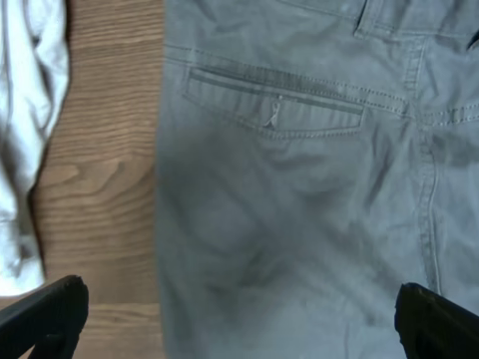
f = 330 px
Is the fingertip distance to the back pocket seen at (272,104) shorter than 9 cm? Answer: No.
